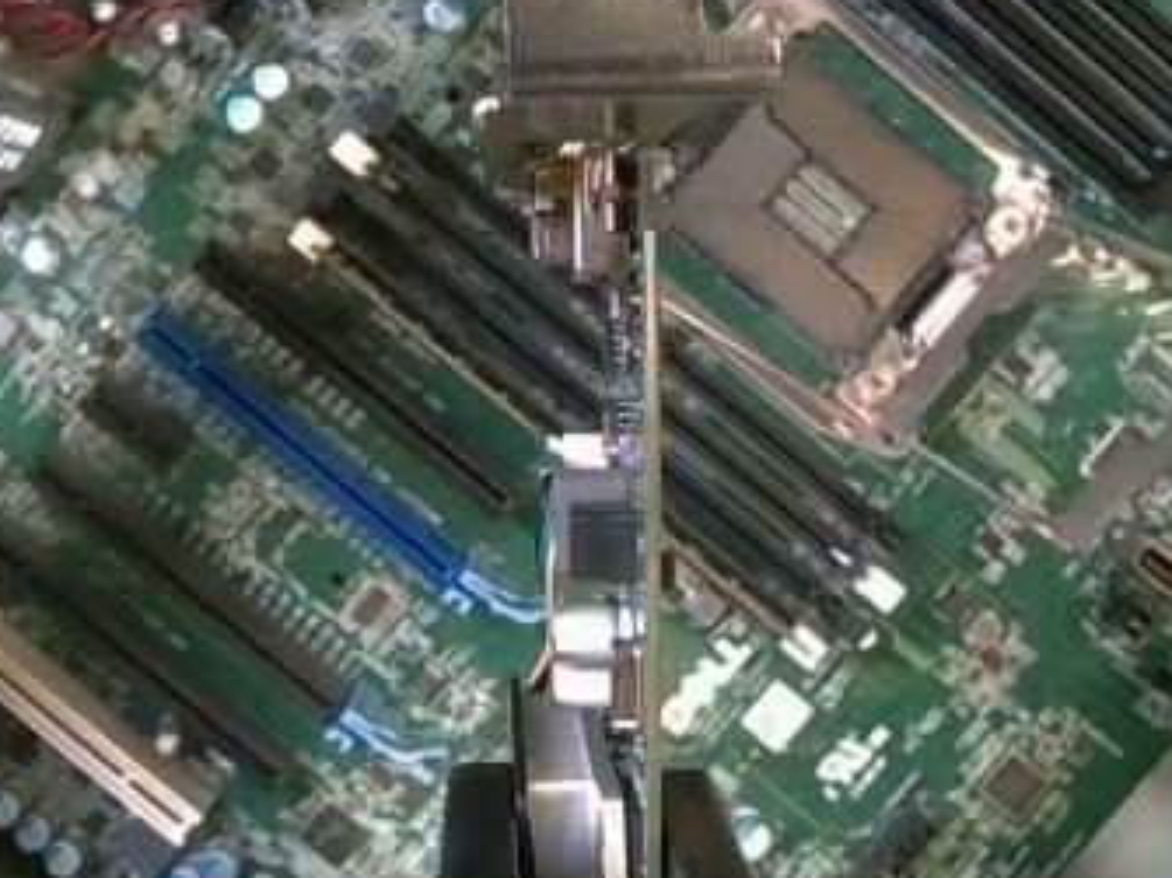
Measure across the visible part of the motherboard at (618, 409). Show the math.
Real size ≈ 28.5 cm
Edge pixels: (134, 36), (1124, 798)
Size in pixels = √((1124 − 134)² + (798 − 36)²) = 1249 px
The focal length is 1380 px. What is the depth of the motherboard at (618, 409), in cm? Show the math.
Depth = focal length × real size / size in pixels = 1380 × 28.5 / 1249 = 31.5 cm
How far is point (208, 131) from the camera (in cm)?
31.3
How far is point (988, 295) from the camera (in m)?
0.300
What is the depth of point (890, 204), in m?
0.306
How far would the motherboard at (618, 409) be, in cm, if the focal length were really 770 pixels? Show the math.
Depth = focal length × real size / size in pixels = 770 × 28.5 / 1249 = 17.6 cm
